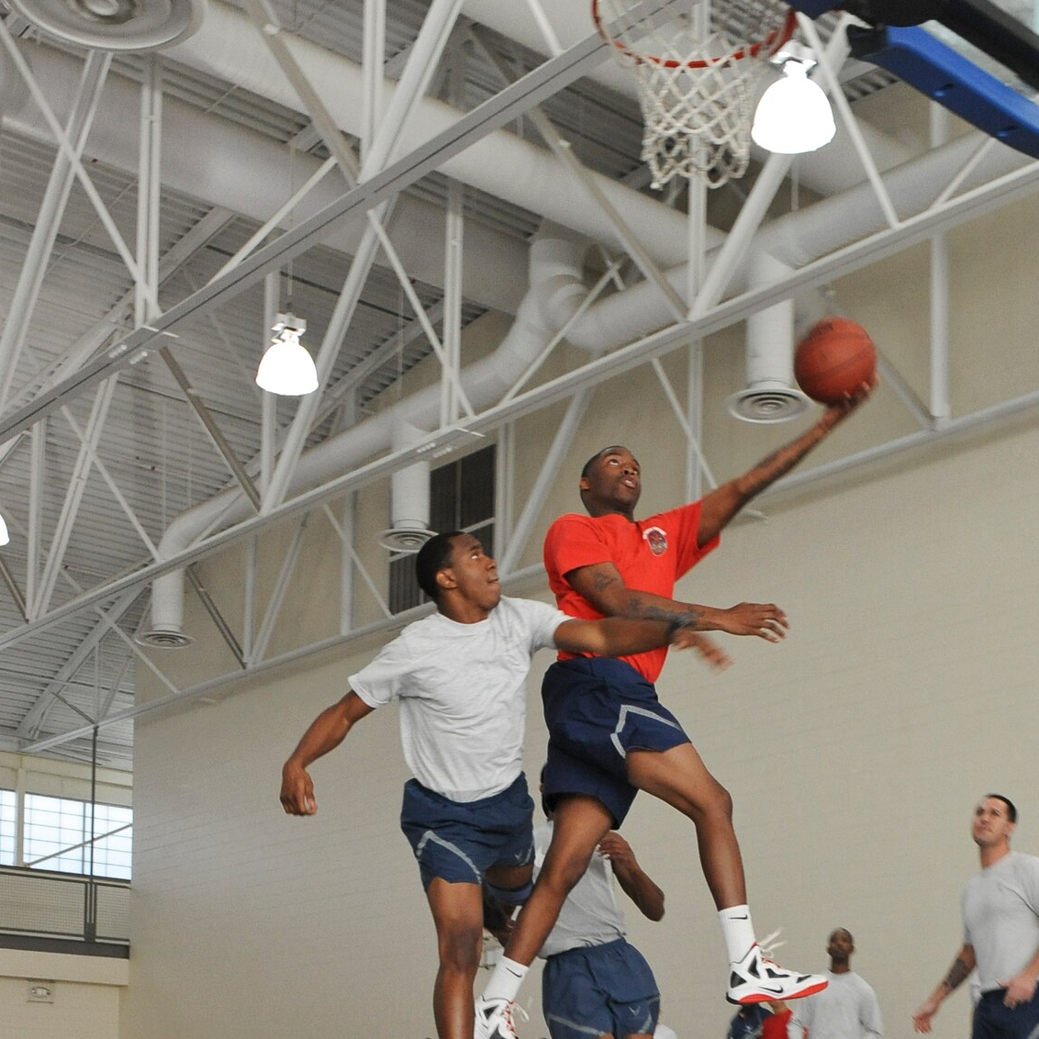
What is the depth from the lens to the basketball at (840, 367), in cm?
561.3
